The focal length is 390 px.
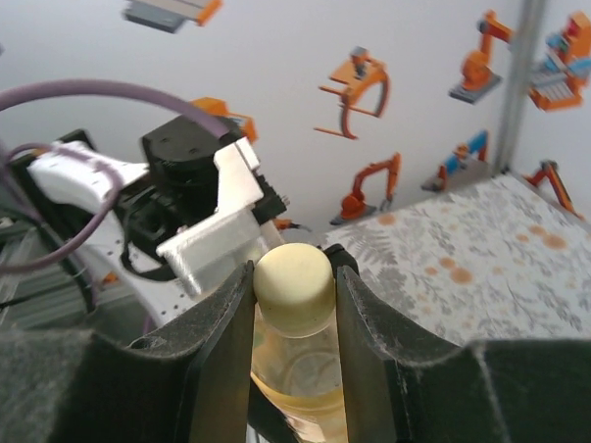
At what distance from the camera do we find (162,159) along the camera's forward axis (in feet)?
0.762

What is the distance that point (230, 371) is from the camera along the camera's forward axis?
8.9 cm

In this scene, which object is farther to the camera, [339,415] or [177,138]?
[177,138]

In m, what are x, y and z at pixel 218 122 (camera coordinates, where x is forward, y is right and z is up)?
(0.182, -0.036, 0.047)

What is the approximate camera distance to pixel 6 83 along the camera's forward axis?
609 millimetres

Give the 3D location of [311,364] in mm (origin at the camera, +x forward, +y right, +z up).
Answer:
(158, 7, -59)

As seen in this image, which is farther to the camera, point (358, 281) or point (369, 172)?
point (369, 172)

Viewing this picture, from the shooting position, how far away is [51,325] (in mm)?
821

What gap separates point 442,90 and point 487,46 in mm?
118

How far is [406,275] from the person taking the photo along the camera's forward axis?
0.746 metres

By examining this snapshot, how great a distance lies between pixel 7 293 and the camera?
923 millimetres

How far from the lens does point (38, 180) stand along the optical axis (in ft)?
1.474

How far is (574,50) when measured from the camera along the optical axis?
69.7cm

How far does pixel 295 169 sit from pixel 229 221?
2.237ft

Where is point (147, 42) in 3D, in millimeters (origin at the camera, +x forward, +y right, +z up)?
(626, -240, 290)

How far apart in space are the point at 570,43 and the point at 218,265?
0.840m

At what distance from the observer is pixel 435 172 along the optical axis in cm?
94.8

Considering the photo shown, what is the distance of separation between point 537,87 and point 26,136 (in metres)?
0.992

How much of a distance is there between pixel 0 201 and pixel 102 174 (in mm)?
425

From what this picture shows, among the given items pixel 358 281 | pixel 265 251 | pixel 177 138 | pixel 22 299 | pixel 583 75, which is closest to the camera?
pixel 358 281

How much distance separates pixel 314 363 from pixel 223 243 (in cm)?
6.3

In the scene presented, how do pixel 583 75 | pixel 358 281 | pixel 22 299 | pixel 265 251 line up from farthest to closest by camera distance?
pixel 22 299, pixel 583 75, pixel 265 251, pixel 358 281
